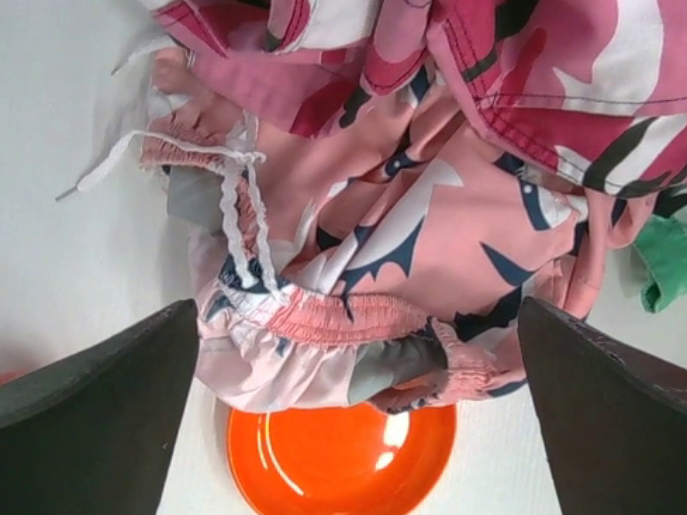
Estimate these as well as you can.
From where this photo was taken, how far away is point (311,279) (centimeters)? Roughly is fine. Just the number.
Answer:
31
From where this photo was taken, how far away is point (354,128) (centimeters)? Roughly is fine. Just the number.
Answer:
32
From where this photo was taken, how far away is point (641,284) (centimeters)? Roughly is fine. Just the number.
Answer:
41
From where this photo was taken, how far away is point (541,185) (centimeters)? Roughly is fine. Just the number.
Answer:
30
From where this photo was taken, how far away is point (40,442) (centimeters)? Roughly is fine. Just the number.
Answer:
8
